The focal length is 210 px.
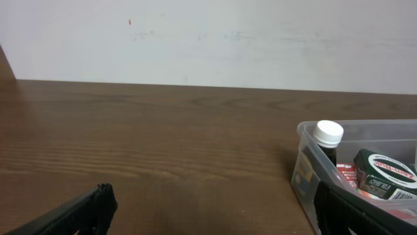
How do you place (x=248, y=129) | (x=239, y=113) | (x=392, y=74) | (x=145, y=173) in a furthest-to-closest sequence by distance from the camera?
(x=392, y=74), (x=239, y=113), (x=248, y=129), (x=145, y=173)

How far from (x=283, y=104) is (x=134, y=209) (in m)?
0.422

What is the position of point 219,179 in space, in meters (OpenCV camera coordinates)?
(0.013, 0.093, 0.323)

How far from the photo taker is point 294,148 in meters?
0.393

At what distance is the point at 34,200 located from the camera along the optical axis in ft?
0.904

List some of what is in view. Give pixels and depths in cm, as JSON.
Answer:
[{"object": "pale wall", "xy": [209, 39], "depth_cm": 55.0}]

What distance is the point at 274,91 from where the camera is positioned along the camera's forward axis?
0.610 metres

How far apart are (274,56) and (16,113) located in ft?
2.052

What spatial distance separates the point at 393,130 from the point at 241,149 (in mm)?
229

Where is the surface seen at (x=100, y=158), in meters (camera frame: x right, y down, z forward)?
(-0.182, 0.067, 0.348)

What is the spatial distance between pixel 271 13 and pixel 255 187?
0.424 meters

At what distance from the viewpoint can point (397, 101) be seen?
591 mm

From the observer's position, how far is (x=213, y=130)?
1.415ft

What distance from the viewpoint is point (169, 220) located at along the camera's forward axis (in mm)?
262

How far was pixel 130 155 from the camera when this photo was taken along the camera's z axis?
35.7cm

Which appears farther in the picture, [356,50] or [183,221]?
[356,50]

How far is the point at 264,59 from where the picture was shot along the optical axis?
0.580 meters

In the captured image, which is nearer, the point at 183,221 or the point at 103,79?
the point at 183,221
